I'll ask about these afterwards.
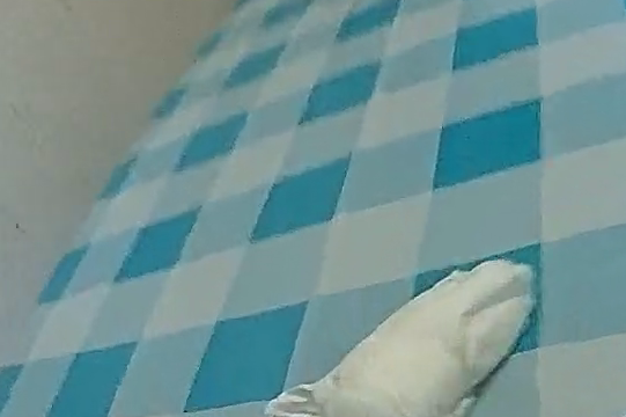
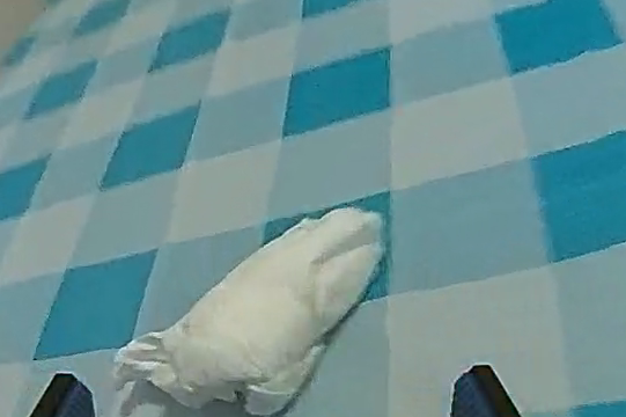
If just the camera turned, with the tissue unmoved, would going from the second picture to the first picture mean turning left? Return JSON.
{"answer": "yes"}

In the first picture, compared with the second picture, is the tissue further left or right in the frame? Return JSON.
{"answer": "right"}

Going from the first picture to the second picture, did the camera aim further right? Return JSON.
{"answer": "yes"}

